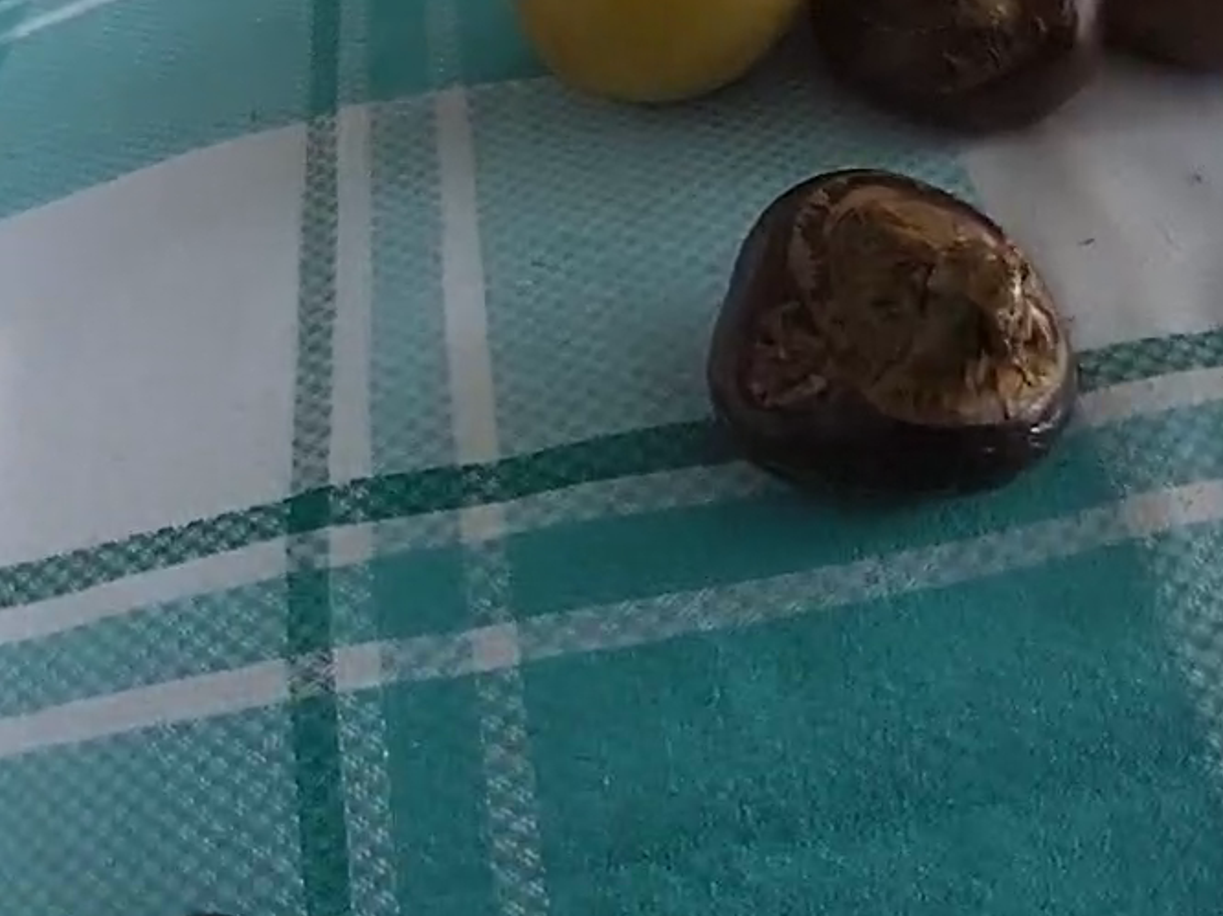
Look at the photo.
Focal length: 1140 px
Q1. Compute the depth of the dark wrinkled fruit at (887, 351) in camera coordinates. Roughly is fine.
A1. 12 cm, roughly.

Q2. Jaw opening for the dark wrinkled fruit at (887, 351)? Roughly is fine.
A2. 4 cm, roughly.

